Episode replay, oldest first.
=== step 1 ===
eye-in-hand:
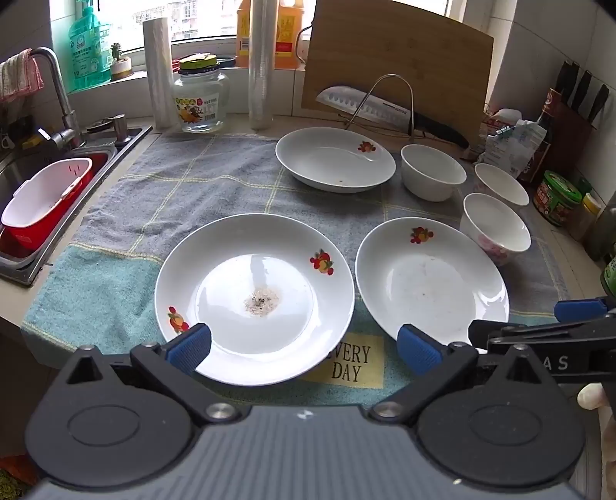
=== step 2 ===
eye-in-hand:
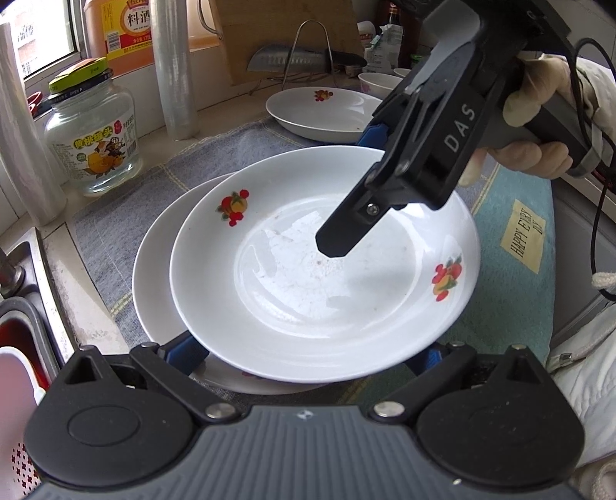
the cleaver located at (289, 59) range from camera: 37.9cm
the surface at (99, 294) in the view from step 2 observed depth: 18.4cm
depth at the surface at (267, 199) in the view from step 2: 20.4cm
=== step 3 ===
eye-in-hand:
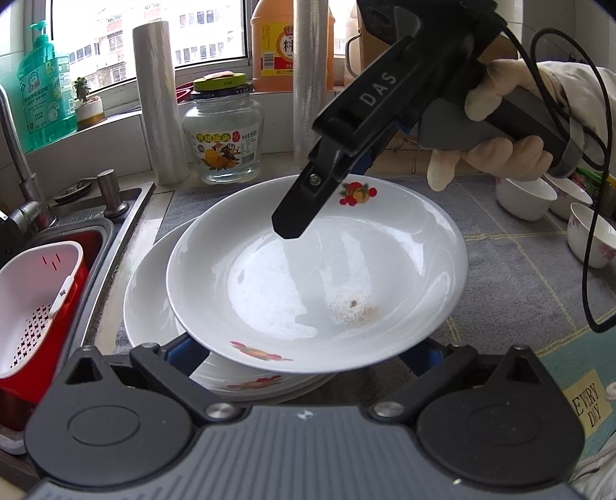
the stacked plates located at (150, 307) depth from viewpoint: 17.3cm
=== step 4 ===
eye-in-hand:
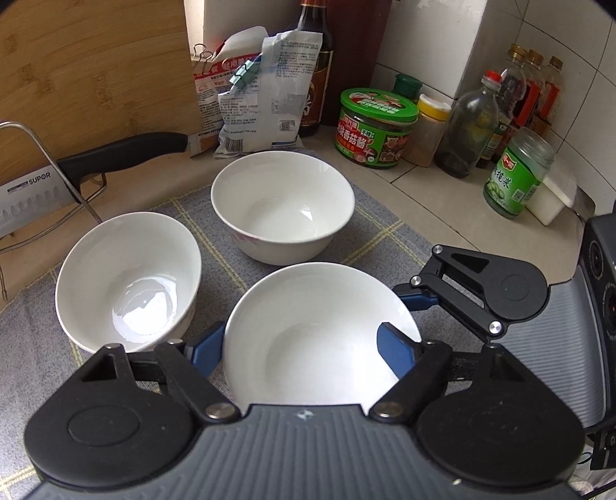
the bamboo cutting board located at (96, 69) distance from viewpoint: 16.0cm
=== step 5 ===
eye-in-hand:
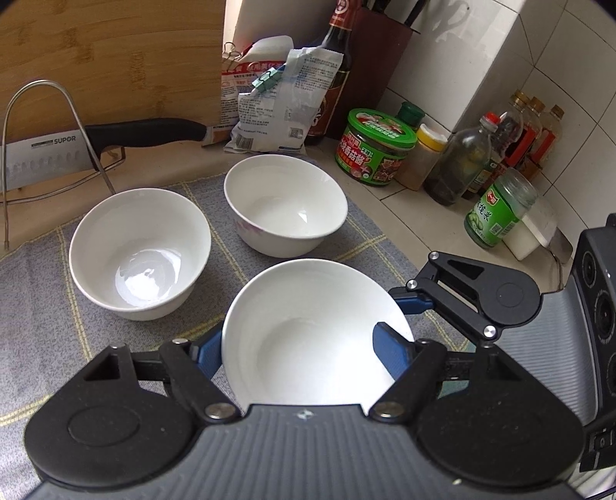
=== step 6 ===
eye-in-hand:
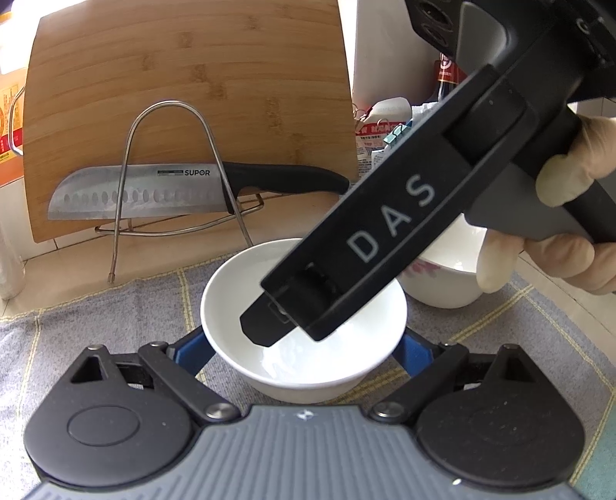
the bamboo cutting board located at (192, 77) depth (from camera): 21.2cm
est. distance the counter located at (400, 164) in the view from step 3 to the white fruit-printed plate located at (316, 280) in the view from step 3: 35.9cm
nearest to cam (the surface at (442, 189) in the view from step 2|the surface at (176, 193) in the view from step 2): The surface at (442, 189) in the view from step 2
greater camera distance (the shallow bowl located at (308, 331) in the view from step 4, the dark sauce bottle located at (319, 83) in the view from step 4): The dark sauce bottle
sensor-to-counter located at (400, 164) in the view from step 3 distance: 44.5cm
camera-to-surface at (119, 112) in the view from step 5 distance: 20.6cm
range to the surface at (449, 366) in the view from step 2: 7.9cm
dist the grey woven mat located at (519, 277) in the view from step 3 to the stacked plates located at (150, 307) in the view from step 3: 32.9cm
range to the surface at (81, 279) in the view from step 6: 22.5cm
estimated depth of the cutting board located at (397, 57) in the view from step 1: 39.8cm
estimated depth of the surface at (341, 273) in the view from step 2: 16.9cm
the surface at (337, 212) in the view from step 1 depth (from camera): 36.4cm
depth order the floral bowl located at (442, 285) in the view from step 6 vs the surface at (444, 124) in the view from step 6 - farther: The floral bowl located at (442, 285) in the view from step 6
